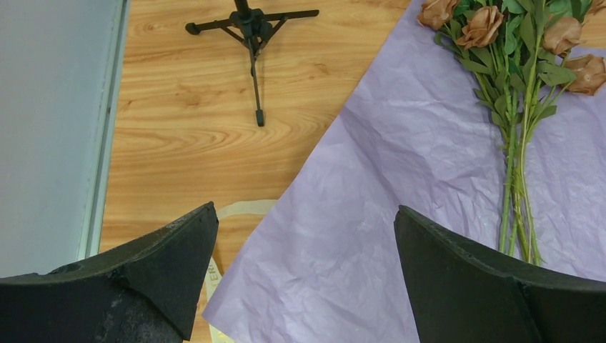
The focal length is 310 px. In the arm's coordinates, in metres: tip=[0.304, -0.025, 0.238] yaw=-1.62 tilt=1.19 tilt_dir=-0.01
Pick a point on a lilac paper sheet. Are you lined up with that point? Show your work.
Lilac paper sheet: pixel (312, 289)
Where the gripper would land if it went straight down: (318, 240)
Gap right in the image ~ -0.005 m
Gap up in the image ~ -0.045 m
Image right, in the arm's axes = (cos(yaw), sin(yaw)) = (cos(-1.62), sin(-1.62)) = (-0.049, -0.999)
Image up, in the arm's axes = (-sin(yaw), cos(yaw)) = (0.999, -0.049)
Move = gap right * image right + gap up * image up = -0.005 * (-0.049, -0.999) + (-0.045) * (0.999, -0.049) = (-0.045, 0.007) m
Goal = tip + move = (0.304, -0.025) + (-0.045, 0.007) = (0.259, -0.018) m
Distance to move = sqrt((-0.045)**2 + 0.007**2) = 0.046 m
Lined up (within 0.02 m)? 0.046 >= 0.02, so no
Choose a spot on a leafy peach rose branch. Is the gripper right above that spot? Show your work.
Leafy peach rose branch: pixel (508, 37)
Where the gripper would land if it went straight down: (318, 240)
Gap right in the image ~ 0.221 m
Gap up in the image ~ 0.232 m
Image right, in the arm's axes = (cos(yaw), sin(yaw)) = (cos(-1.62), sin(-1.62)) = (-0.049, -0.999)
Image up, in the arm's axes = (-sin(yaw), cos(yaw)) = (0.999, -0.049)
Move = gap right * image right + gap up * image up = 0.221 * (-0.049, -0.999) + 0.232 * (0.999, -0.049) = (0.221, -0.232) m
Goal = tip + move = (0.304, -0.025) + (0.221, -0.232) = (0.525, -0.257) m
Distance to move = sqrt(0.221**2 + (-0.232)**2) = 0.320 m
Lined up (within 0.02 m)? 0.320 >= 0.02, so no
